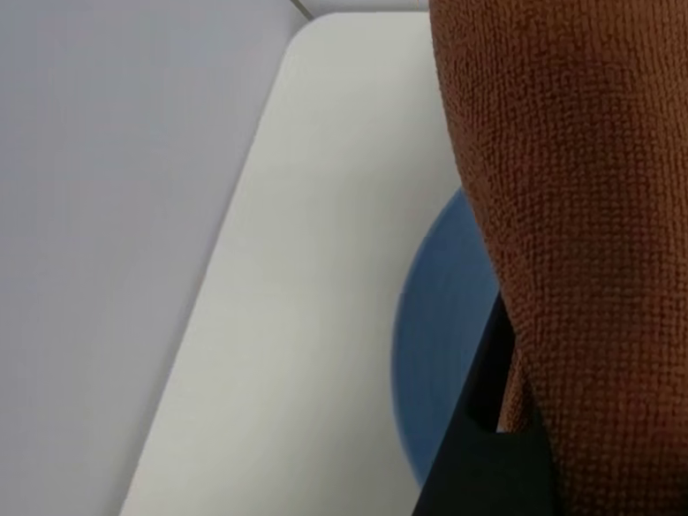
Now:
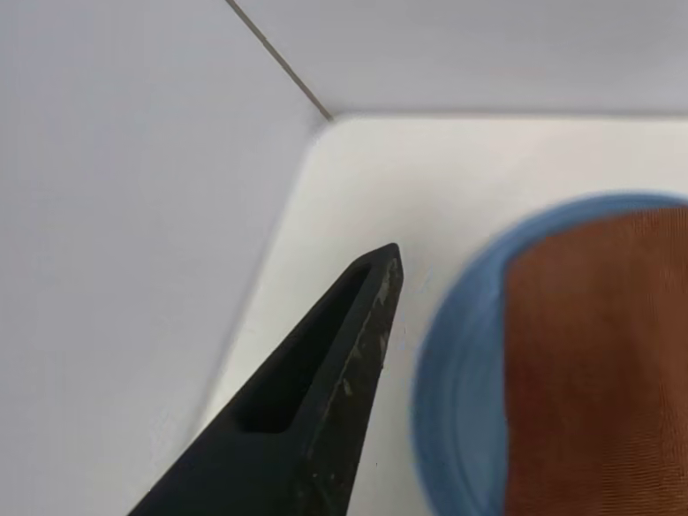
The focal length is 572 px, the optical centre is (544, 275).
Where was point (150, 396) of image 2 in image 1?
[102, 336]
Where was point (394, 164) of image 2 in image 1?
[376, 72]
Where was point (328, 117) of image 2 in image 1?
[309, 16]
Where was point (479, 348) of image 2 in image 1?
[467, 291]
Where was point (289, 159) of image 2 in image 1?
[256, 66]
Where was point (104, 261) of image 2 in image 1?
[24, 184]
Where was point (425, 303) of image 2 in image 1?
[409, 236]
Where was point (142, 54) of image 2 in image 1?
out of view
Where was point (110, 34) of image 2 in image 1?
out of view
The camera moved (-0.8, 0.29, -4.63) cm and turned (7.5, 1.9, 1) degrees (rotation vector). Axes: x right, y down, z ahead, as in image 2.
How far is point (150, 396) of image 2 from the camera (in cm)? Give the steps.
Match in image 1: (102, 336)
Lens distortion: too large to triangulate
Depth by eye ≈ 30.4 cm
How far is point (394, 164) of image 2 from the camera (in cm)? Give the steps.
Match in image 1: (376, 72)
Lens distortion: small
Corrected for the turn = (376, 72) rotated by (-7.5, -1.9, -1) degrees = (359, 154)
Shift in x = 359 - 394 = -35 px
Pixels from centre = 359 - 544 = -185 px
Depth = (focal length * move right - pixels from centre * move ahead) / shift = (572 * (-0.8) - (-185) * (-4.63)) / (-35) = (-457.6 - 856.55) / (-35) = -1314.15 / (-35) = 37.5 cm
